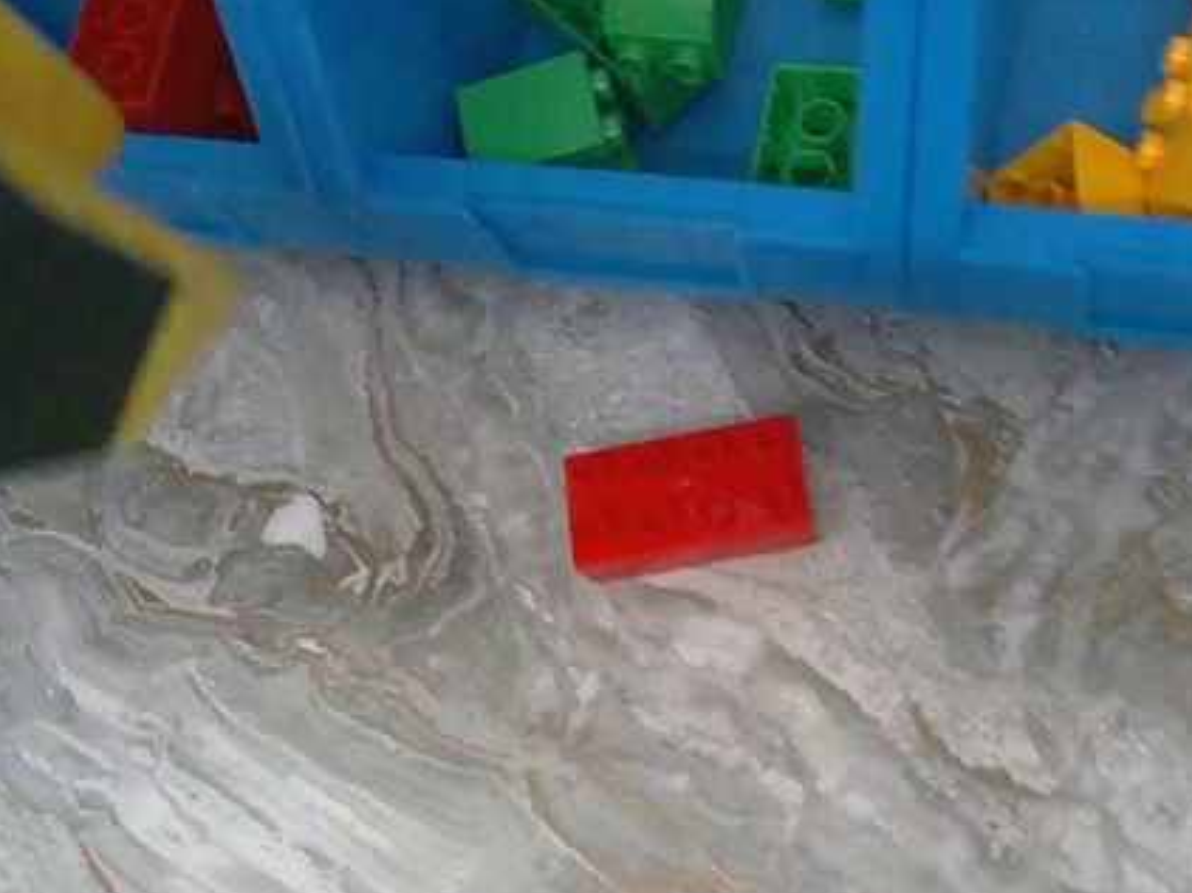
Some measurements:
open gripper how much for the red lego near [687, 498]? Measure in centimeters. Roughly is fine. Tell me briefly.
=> Around 3 centimeters across.
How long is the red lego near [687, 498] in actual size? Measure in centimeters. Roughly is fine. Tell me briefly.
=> Looks like 6 centimeters.
